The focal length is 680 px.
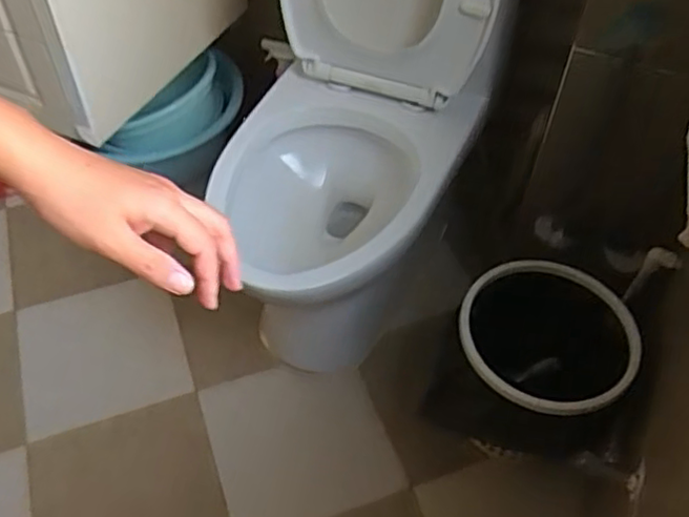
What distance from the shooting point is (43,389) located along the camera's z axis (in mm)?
1246

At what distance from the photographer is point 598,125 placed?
1.084m

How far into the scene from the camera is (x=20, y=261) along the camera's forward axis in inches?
56.29

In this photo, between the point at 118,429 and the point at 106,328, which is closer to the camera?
the point at 118,429

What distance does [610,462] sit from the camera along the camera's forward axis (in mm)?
892

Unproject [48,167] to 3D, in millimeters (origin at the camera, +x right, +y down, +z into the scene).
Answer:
(-167, -51, 382)

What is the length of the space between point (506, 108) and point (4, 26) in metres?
0.945

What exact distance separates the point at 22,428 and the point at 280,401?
0.456 m

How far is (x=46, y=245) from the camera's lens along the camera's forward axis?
4.722 feet

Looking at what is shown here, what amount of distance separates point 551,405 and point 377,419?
365 mm

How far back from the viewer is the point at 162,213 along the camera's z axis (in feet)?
1.336

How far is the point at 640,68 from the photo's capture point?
962 mm

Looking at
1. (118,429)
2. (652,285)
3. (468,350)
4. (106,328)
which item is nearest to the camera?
(468,350)

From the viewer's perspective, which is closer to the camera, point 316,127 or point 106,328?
point 316,127

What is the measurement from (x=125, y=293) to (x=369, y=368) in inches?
20.59

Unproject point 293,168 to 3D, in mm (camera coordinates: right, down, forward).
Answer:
(-89, -157, 1178)

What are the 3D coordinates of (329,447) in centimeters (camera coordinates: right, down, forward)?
(-2.6, 32.7, 117.2)

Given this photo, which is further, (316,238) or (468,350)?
(316,238)

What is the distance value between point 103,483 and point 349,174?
668 mm

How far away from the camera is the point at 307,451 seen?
3.837 ft

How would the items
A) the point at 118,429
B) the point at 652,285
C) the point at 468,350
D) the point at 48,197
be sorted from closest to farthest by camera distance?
the point at 48,197 → the point at 468,350 → the point at 652,285 → the point at 118,429

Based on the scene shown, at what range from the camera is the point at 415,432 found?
1.157 m

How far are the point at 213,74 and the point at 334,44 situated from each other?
1.762 feet
